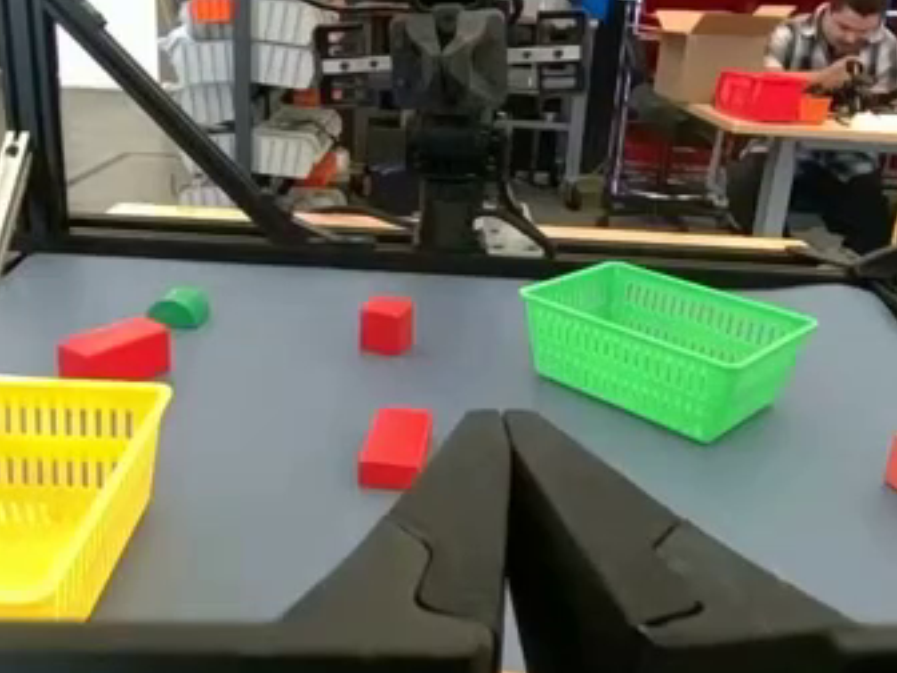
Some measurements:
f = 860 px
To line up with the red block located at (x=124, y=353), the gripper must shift left.
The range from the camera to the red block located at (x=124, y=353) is 19.8 in.
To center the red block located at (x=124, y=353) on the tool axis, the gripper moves 7.2 in left and 6.1 in down.
